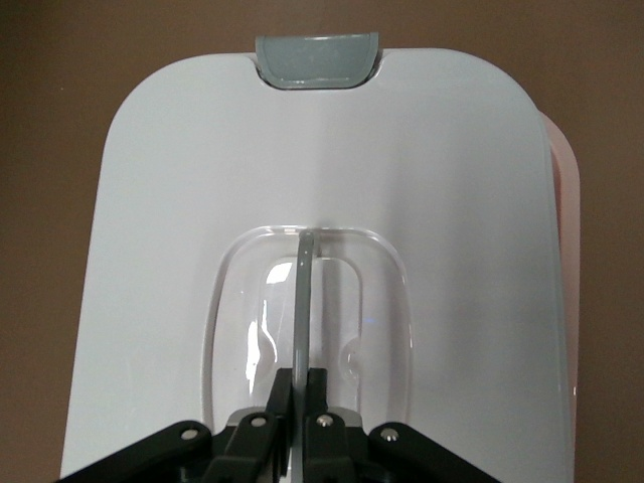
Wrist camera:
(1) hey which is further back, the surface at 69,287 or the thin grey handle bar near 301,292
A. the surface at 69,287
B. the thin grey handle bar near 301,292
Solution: A.
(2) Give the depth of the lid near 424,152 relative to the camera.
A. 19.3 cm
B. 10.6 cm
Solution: A.
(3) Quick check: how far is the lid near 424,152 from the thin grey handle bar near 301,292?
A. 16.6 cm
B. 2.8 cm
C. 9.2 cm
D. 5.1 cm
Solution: C.
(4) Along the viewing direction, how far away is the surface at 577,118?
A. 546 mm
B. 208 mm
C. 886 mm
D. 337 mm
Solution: D.
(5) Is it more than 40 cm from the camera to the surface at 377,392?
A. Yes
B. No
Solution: B.
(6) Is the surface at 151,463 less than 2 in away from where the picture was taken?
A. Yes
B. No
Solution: B.
